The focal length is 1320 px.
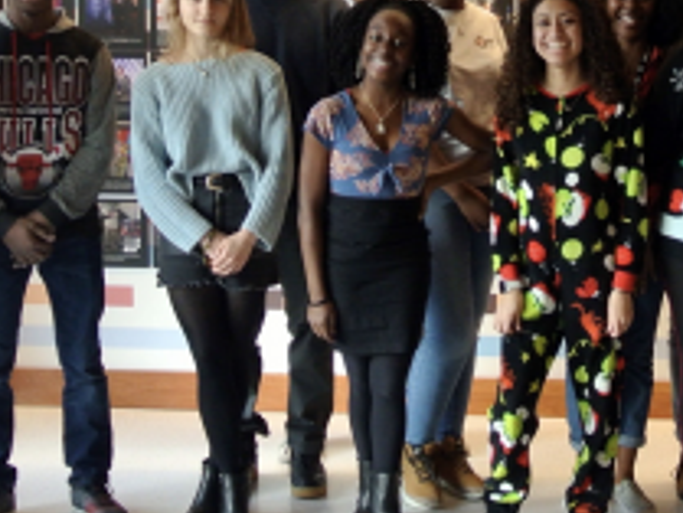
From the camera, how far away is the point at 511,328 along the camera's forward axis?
349 centimetres

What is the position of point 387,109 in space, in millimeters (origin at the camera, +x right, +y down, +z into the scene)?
(124, -397, 3554)

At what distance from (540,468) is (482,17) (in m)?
1.54

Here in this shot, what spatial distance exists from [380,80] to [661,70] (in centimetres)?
76

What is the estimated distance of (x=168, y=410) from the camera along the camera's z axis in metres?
5.36

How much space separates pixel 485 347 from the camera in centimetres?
513

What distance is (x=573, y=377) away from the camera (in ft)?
11.7

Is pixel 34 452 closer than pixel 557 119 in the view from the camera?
No

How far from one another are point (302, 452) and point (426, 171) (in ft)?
3.51

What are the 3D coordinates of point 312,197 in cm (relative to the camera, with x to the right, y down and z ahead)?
(-7, -16, 358)

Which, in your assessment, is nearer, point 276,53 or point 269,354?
point 276,53

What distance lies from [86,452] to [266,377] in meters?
1.34

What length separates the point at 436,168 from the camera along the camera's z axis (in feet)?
11.9

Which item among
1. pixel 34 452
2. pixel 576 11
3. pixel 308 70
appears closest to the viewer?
pixel 576 11

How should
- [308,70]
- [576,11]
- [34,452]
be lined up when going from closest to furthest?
[576,11]
[308,70]
[34,452]

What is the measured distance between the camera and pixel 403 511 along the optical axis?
161 inches

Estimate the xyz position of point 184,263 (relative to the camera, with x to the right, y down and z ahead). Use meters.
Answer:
(-0.42, 0.01, 3.72)

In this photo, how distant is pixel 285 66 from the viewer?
402 centimetres

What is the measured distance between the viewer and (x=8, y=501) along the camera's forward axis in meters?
4.12

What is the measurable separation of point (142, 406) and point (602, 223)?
254 centimetres

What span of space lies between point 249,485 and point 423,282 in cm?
84

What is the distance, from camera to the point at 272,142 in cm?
368

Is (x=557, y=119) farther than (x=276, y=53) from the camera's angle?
No
